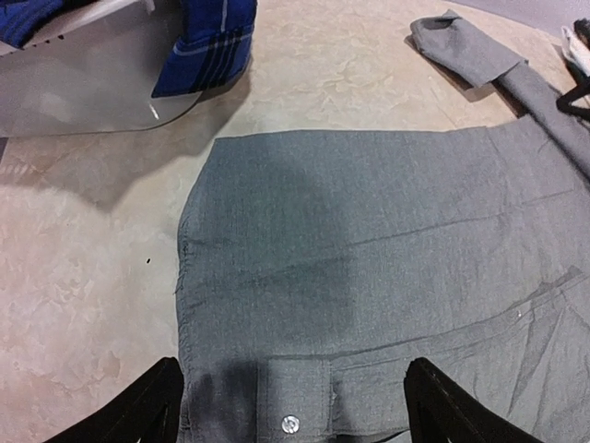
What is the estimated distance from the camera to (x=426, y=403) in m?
0.076

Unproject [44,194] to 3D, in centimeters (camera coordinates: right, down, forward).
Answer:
(-23.5, -2.1, 23.3)

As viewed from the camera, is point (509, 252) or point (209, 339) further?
point (509, 252)

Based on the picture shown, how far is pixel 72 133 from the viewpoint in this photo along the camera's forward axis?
0.804 ft

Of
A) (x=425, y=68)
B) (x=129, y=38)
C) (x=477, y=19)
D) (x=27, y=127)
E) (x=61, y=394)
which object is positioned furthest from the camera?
(x=477, y=19)

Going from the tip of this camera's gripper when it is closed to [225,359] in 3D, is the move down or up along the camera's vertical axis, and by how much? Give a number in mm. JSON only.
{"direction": "down", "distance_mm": 43}

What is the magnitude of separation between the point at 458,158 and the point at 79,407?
1.277ft

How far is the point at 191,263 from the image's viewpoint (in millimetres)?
218

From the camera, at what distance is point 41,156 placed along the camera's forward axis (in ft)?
0.808

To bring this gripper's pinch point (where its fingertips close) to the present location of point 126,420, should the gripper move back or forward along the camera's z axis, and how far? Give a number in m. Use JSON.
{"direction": "back", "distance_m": 0.035}

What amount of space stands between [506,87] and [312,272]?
322 mm

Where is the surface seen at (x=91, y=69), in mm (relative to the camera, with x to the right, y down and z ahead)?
(-133, -97, 163)

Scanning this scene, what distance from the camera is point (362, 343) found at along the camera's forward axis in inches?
7.95

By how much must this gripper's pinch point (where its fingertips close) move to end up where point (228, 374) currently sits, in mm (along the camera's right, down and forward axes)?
(-44, 53, 97)

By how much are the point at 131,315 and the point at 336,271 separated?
156mm

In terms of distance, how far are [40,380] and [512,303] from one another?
40.3 centimetres

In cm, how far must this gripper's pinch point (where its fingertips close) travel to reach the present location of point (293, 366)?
11.1

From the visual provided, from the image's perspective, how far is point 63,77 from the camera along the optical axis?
16.3cm

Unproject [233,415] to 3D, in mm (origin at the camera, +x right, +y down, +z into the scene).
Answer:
(-40, 133, 179)

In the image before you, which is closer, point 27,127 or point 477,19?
point 27,127

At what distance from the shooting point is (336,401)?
184 mm

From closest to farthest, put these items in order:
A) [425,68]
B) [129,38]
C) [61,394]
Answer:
[129,38]
[61,394]
[425,68]

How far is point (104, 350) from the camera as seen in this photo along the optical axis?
7.61 inches

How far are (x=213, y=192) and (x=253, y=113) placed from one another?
0.086 m

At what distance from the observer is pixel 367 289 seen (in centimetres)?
21.6

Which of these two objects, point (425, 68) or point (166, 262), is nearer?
point (166, 262)
